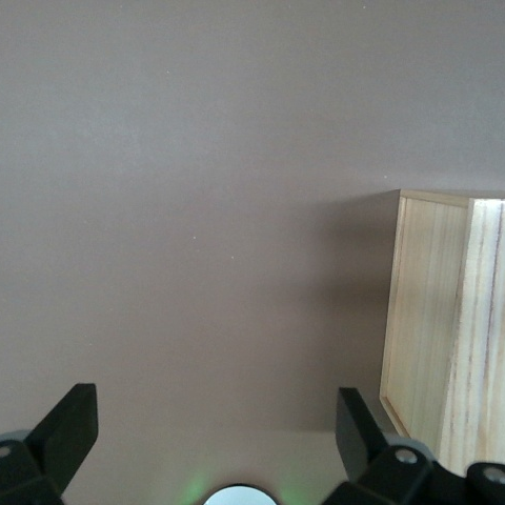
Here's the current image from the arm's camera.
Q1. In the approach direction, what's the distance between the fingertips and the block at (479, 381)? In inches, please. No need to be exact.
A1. roughly 11 inches

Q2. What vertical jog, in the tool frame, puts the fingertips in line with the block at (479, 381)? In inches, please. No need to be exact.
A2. down 4 inches

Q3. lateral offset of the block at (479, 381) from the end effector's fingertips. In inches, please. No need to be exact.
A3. right 10 inches

